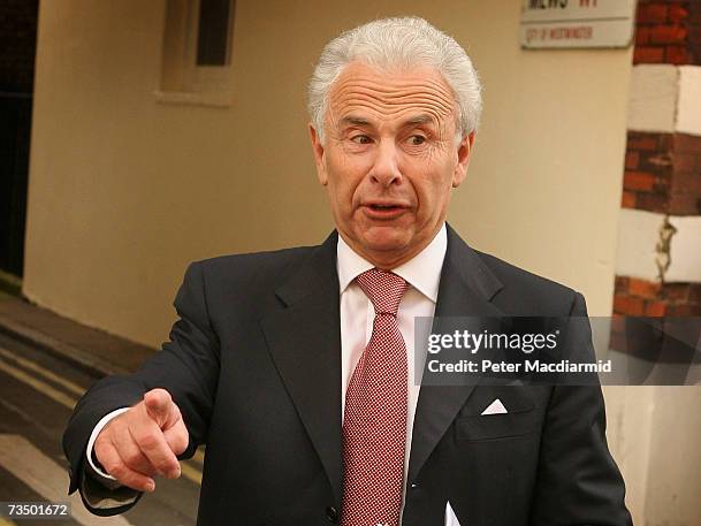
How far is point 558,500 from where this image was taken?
231 cm

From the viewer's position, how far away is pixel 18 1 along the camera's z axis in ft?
52.4

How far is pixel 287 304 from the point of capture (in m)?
2.47

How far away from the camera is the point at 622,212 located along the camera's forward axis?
6.10 meters

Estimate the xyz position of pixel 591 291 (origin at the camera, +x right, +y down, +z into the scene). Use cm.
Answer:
(116, 14, 626)

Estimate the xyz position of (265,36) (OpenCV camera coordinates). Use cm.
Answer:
(-61, -163, 932)

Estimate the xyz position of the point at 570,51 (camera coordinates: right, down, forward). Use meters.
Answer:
(1.07, -1.03, 6.35)

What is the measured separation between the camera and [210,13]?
1042 centimetres

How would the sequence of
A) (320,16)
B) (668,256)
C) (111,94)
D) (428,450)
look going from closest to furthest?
1. (428,450)
2. (668,256)
3. (320,16)
4. (111,94)

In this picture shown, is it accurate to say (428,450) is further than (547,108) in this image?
No

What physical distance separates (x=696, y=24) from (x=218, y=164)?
16.0 feet

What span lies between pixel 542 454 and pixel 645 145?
386 cm

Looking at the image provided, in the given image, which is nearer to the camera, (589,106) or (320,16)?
(589,106)

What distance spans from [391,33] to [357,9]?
5.93 meters

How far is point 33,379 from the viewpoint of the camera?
9.88m

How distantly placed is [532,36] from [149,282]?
5.14 metres

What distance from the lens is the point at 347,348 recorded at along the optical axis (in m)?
2.42

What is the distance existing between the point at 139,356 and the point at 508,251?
4.48m

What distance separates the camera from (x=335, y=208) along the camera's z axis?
2.43 m

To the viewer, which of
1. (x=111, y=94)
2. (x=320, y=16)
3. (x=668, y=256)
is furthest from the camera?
(x=111, y=94)

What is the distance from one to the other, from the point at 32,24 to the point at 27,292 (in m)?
4.14

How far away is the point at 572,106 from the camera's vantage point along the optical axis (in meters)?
6.37

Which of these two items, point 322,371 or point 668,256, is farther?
point 668,256
